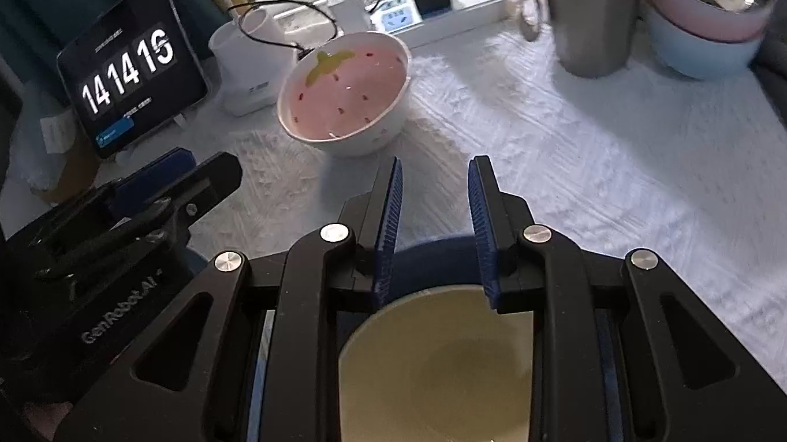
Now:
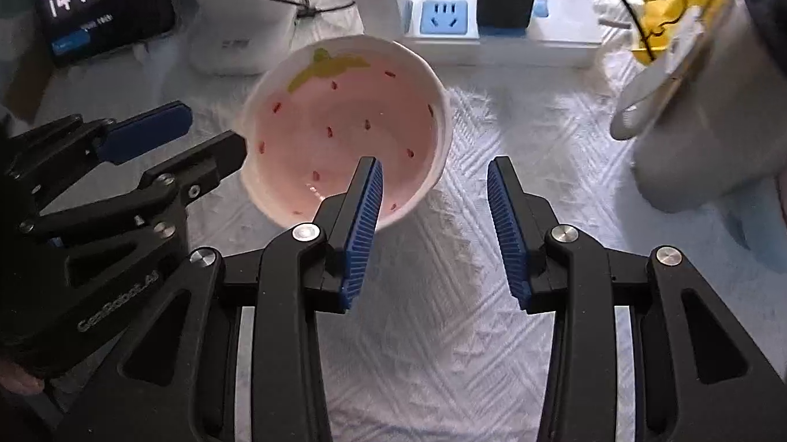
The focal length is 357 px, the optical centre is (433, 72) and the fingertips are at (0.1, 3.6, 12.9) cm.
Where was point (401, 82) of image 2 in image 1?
[378, 56]
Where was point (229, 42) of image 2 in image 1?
[254, 88]
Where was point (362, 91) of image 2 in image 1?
[355, 75]
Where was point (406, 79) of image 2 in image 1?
[380, 53]
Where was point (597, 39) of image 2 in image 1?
out of view
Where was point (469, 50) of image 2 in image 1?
[419, 32]
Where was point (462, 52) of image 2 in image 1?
[416, 36]
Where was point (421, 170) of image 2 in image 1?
[397, 94]
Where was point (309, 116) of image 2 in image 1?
[324, 103]
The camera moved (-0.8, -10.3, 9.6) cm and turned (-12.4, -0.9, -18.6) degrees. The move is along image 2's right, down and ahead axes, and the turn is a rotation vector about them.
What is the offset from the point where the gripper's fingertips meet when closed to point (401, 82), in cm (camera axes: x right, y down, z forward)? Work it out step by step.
Same point in image 1: (378, 56)
Lens distortion: small
Without the rotation = (378, 56) rotated by (12.4, 0.9, 18.6) degrees = (403, -39)
Disparity in y = -39 − 82 = -121 px
Pixels from centre = -39 − 72 = -111 px
Depth = (focal length × move down − pixels from centre × move ahead) / disparity = (357 × (-10.3) − (-111) × 9.6) / (-121) = (-3677.1 − (-1065.6)) / (-121) = -2611.5 / (-121) = 21.6 cm
Right of the camera = (x − centre x) × depth / focal length = (401 − 433) × 21.6 / 357 = -1.9 cm
Down from the camera = (y − centre y) × depth / focal length = (82 − 72) × 21.6 / 357 = 0.6 cm
From the fingertips = (right, down, depth) − fingertips = (-1.9, 0.6, 21.6) − (0.1, 3.6, 12.9) = (-2.0, -3.0, 8.7) cm
Between the fingers? no
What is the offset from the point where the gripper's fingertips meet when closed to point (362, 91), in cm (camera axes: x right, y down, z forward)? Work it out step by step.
Same point in image 1: (355, 75)
Lens distortion: small
Without the rotation = (355, 75) rotated by (12.4, 0.9, 18.6) degrees = (374, -27)
Disparity in y = -27 − 91 = -118 px
Pixels from centre = -27 − 72 = -99 px
Depth = (focal length × move down − pixels from centre × move ahead) / disparity = (357 × (-10.3) − (-99) × 9.6) / (-118) = (-3677.1 − (-950.4)) / (-118) = -2726.7 / (-118) = 23.1 cm
Right of the camera = (x − centre x) × depth / focal length = (362 − 433) × 23.1 / 357 = -4.6 cm
Down from the camera = (y − centre y) × depth / focal length = (91 − 72) × 23.1 / 357 = 1.2 cm
From the fingertips = (right, down, depth) − fingertips = (-4.6, 1.2, 23.1) − (0.1, 3.6, 12.9) = (-4.7, -2.4, 10.2) cm
Between the fingers? no
